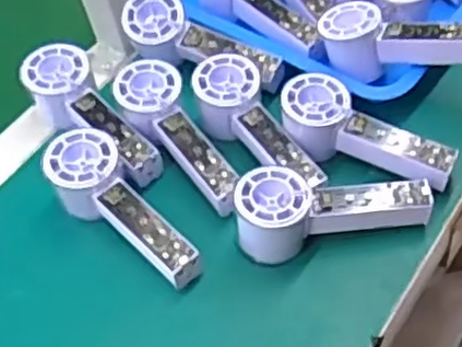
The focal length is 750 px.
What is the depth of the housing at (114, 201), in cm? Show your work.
Edges: (61, 133), (181, 290)
Physical span ≈ 15.6 cm
Span in the image = √((181 - 61)² + (290 - 133)²) = 198 px
Distance from the camera = focal length · physical span / span in the image = 750 · 15.6 / 198 = 59.1 cm
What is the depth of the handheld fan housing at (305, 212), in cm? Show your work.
Edges: (235, 215), (431, 215)
Physical span ≈ 15.3 cm
Span in the image = 431 - 235 = 196 px
Distance from the camera = focal length · physical span / span in the image = 750 · 15.3 / 196 = 58.5 cm
